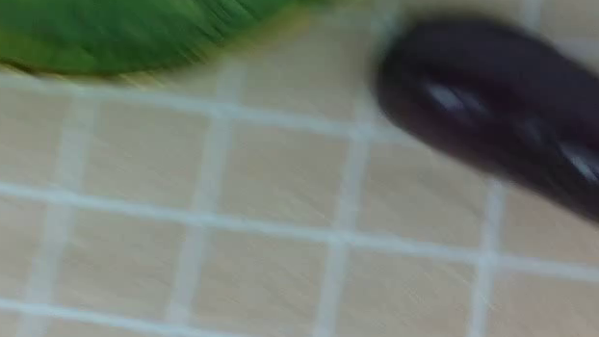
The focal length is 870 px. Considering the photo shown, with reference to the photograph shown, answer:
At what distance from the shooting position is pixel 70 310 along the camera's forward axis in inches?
12.03

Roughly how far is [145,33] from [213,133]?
0.050 metres

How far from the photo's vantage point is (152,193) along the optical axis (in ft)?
1.038

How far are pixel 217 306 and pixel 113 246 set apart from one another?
44 millimetres

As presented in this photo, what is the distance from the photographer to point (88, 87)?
0.331m

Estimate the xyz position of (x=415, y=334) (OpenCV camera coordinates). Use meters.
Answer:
(0.040, 0.057, 0.297)

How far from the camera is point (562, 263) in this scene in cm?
30.2

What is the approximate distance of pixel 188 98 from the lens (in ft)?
1.073

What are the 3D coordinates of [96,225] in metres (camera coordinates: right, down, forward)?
(-0.074, 0.021, 0.314)

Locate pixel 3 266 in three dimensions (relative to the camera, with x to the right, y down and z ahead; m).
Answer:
(-0.107, 0.035, 0.311)

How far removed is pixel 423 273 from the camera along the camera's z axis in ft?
0.995

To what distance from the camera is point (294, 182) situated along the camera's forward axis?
1.032 ft

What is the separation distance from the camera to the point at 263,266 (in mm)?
306

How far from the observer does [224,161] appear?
1.045 feet

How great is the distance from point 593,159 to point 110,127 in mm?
169

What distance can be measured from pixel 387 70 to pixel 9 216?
0.147 metres

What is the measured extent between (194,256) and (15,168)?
76 millimetres

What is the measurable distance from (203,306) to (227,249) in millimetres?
22
